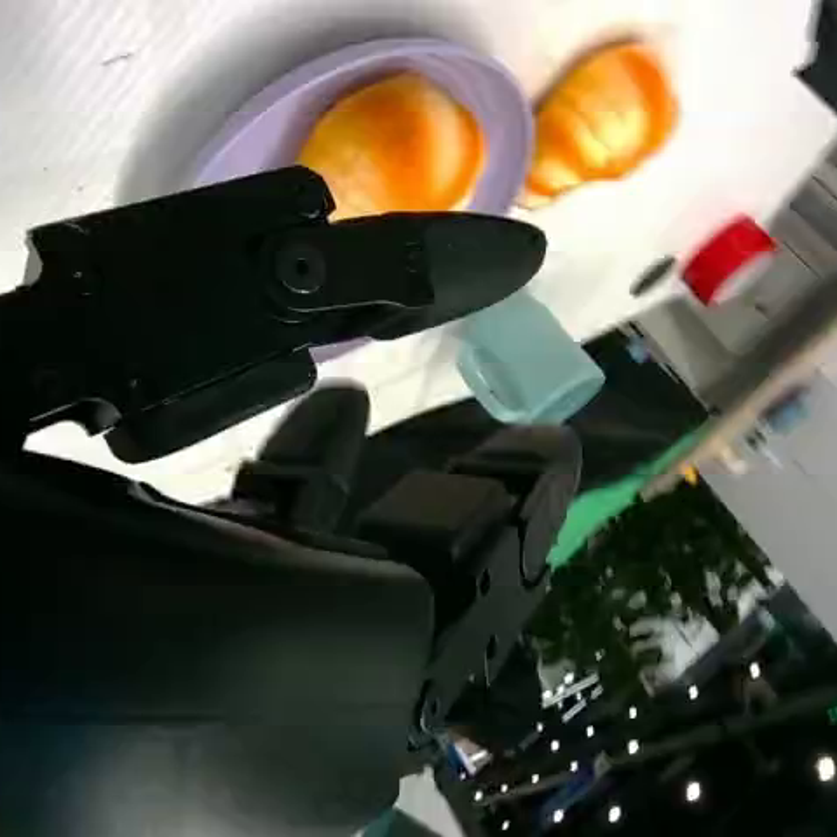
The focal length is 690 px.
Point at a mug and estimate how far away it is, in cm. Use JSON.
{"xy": [530, 375], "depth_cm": 51.7}
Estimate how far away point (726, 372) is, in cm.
258.1
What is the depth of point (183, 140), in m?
0.255
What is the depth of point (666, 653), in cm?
375.6
